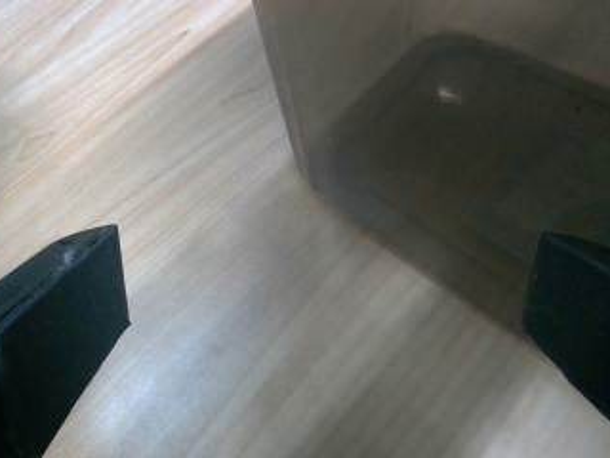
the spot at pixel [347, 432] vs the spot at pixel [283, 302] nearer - The spot at pixel [347, 432].
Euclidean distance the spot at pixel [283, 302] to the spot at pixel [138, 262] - 6.3 centimetres.
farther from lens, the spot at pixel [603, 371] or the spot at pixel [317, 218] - The spot at pixel [317, 218].
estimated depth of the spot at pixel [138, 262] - 16.7 centimetres.
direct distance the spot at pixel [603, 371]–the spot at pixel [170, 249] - 14.4 centimetres.
